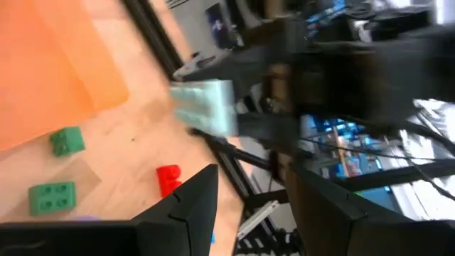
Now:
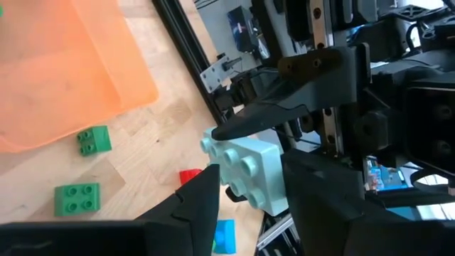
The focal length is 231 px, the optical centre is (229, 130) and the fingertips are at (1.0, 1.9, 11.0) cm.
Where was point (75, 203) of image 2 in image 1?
[50, 201]
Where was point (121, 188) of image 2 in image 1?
[97, 185]
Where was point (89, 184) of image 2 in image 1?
[63, 183]
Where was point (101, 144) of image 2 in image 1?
[74, 144]
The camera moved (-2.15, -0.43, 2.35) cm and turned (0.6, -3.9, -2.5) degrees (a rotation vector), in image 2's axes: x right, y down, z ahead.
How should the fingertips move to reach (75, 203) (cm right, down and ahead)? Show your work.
Same point in image 1: (50, 201)
Lens distortion: small, but the parallax is too slight for a reliable depth
Estimated depth ≈ 24.6 cm
Right of the camera ≈ -16.6 cm
Down from the camera ≈ 7.9 cm
From the fingertips = (right, down, depth) − fingertips = (-16.6, 7.9, 24.6) − (1.0, 1.9, 11.0) = (-17.6, 6.0, 13.6) cm
Is that point where the fingertips would close? no
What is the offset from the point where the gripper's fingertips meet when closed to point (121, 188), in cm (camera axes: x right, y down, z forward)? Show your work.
Same point in image 1: (97, 185)
Lens distortion: small
With the camera's turn undone = (97, 185) rotated by (-0.6, 3.9, 2.5) degrees = (115, 180)
Shift in y = 180 − 188 = -8 px, too small to triangulate
Estimated depth ≈ 31.7 cm
Right of the camera = (x − centre x) × depth ÷ focal length = (121 − 229) × 31.7 ÷ 231 = -14.8 cm
Down from the camera = (y − centre y) × depth ÷ focal length = (188 − 130) × 31.7 ÷ 231 = 8.0 cm
From the fingertips = (right, down, depth) − fingertips = (-14.8, 8.0, 31.7) − (1.0, 1.9, 11.0) = (-15.8, 6.1, 20.7) cm
Is that point where the fingertips would close? no
